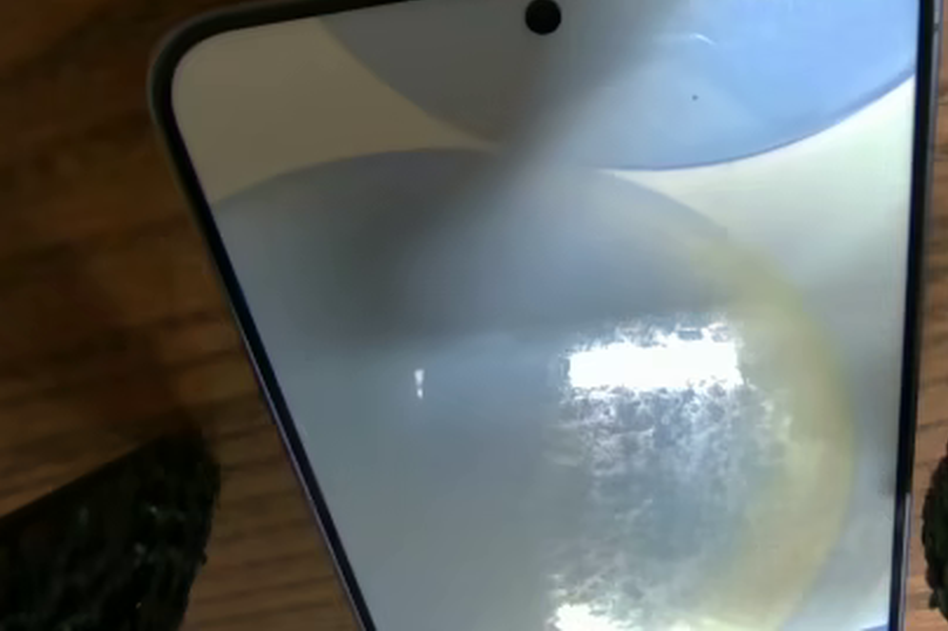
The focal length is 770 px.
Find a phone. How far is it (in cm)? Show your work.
Position in the image: (554, 163)
Edge pixels: (217, 267), (921, 267)
Size in the image = 921 - 217 = 704 px
Physical size ≈ 8.4 cm
Depth = focal length * physical size / size in the image = 770 * 8.4 / 704 = 9.2 cm
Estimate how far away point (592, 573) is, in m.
0.109
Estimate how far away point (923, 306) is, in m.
0.099
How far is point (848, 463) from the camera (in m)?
0.105
